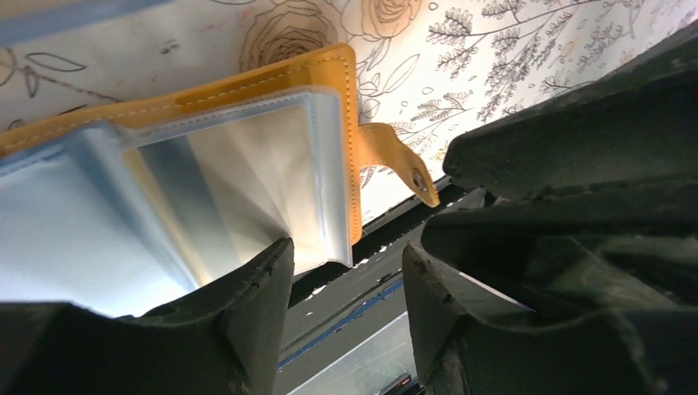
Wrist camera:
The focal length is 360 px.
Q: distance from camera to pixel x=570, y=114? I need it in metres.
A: 0.072 metres
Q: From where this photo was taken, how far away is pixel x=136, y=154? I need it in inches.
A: 3.8 inches
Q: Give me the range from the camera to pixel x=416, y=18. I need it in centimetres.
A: 13.4 centimetres
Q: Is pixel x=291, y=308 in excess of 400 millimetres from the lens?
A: no
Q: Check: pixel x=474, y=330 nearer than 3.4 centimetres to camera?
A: no
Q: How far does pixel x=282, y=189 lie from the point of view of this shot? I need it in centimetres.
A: 12.9 centimetres
